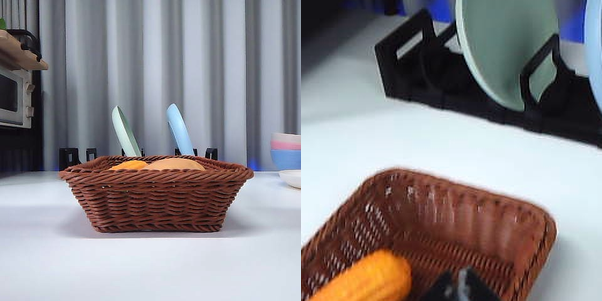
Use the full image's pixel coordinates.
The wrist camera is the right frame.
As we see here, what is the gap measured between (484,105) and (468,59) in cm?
9.6

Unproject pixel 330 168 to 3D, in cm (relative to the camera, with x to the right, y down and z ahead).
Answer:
(-14.7, 2.2, 63.6)

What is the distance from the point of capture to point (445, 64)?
2.452ft

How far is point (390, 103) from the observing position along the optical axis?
0.733 meters

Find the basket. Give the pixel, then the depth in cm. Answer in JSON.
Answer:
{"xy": [449, 226], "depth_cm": 49.8}

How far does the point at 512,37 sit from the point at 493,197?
26.7cm

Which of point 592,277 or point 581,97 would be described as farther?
point 581,97

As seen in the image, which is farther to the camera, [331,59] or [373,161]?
[331,59]

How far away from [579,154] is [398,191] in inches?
8.78

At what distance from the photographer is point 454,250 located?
1.625 ft

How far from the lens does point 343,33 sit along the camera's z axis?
0.922m

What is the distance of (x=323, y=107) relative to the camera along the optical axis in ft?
2.441

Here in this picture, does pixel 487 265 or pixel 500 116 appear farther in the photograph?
pixel 500 116

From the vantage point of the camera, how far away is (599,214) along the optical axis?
52.8 centimetres

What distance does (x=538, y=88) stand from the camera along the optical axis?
66.8 cm

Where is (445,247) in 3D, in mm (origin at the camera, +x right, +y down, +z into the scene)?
(-6, 93, 497)

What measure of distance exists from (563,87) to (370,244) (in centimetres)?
33.0

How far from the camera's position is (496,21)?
0.638m
